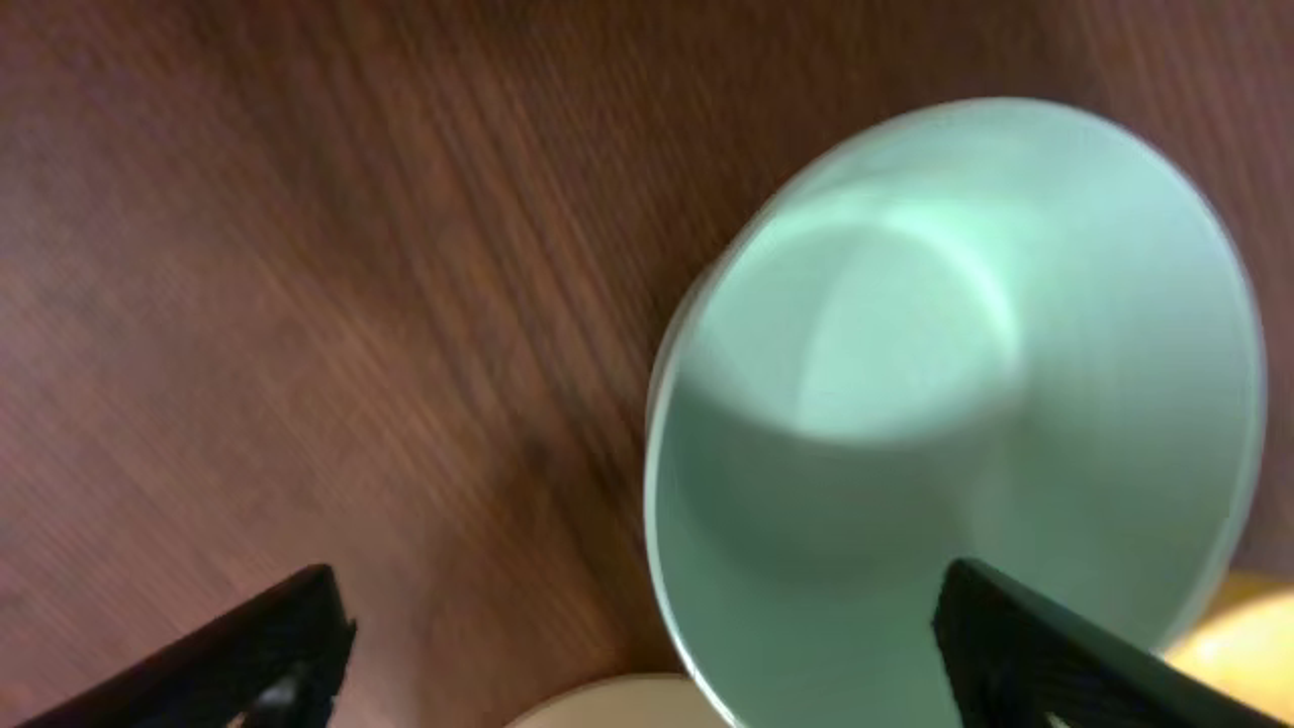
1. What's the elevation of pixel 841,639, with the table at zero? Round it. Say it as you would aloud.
two centimetres
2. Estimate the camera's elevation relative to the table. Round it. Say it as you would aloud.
fourteen centimetres
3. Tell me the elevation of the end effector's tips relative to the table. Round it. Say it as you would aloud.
five centimetres
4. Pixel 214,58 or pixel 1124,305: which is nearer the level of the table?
pixel 214,58
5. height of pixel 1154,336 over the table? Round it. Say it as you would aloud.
three centimetres
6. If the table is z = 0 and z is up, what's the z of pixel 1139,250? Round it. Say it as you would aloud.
three centimetres
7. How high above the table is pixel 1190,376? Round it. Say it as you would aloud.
four centimetres
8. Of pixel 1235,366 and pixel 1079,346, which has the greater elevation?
pixel 1235,366
